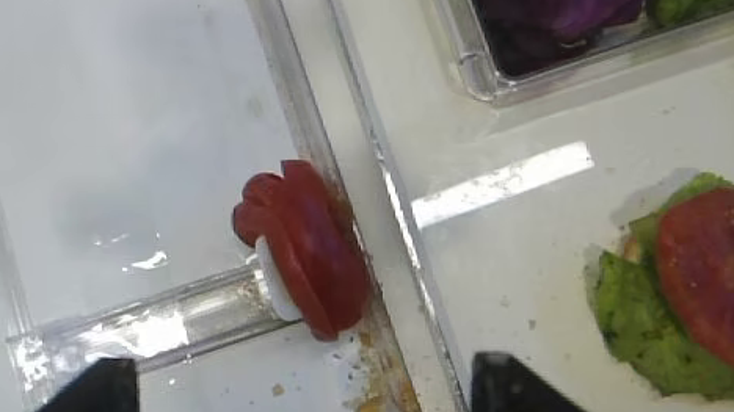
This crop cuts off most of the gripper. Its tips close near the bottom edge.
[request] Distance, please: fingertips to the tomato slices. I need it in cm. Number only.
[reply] 20.6
